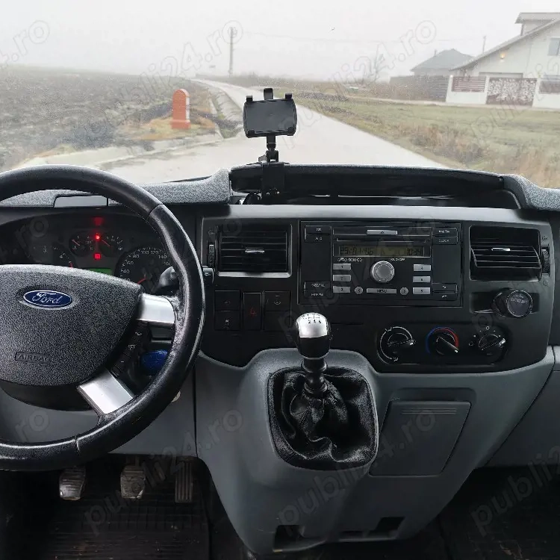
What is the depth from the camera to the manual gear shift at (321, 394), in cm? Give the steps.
Edge pixels: (320, 313), (320, 469)
Actual size across the view ~ 19.6 cm
Size in the image = 469 - 313 = 156 px
Focal length ~ 580 px
Depth = focal length * actual size / size in the image = 580 * 19.6 / 156 = 72.9 cm
